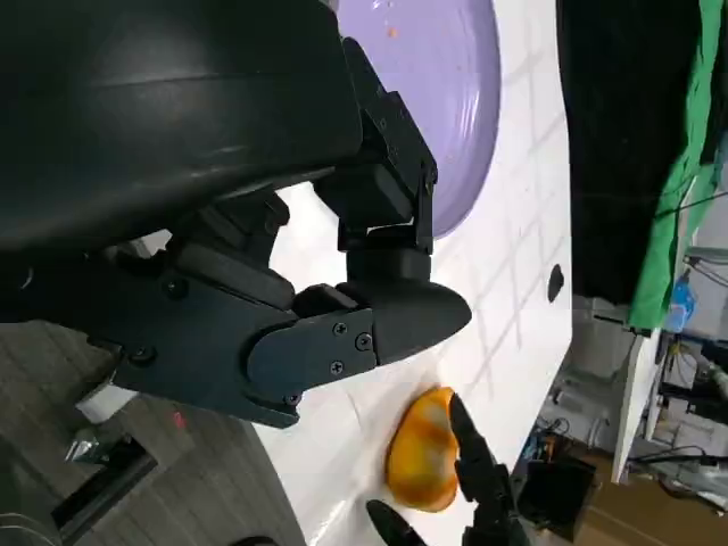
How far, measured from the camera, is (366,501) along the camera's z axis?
372 millimetres

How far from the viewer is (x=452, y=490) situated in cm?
37.0
